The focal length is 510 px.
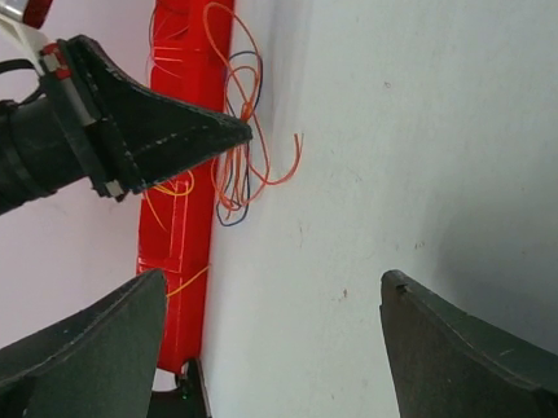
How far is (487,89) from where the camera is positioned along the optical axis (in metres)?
0.14

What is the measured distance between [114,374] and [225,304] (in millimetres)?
379

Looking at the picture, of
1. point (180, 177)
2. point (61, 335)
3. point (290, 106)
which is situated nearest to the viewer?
point (61, 335)

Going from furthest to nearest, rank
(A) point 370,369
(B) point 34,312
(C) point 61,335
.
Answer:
(B) point 34,312 → (A) point 370,369 → (C) point 61,335

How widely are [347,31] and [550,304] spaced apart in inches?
6.39

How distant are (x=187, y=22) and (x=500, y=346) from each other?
66.2cm

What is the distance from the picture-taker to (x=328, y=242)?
0.779 ft

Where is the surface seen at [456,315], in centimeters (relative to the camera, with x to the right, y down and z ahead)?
(3.6, 2.2, 10.2)

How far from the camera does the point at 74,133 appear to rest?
296mm

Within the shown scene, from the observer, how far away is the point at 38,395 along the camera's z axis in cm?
6.8

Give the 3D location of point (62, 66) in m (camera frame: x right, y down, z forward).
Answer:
(-0.125, -0.082, 0.293)

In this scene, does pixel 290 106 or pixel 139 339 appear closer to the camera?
pixel 139 339

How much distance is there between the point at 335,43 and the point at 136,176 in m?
0.15

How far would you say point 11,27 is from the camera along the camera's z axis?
305 mm

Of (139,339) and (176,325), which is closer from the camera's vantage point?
(139,339)

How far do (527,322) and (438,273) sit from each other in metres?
0.04

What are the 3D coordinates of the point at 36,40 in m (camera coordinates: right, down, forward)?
(-0.145, -0.101, 0.303)

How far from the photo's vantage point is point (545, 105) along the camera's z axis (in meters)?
0.12

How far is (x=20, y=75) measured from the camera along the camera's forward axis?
2.360 ft

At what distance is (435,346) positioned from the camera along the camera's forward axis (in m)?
0.10

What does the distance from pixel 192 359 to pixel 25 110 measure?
383 millimetres

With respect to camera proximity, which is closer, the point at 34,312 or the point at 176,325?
the point at 176,325

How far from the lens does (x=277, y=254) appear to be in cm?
31.7
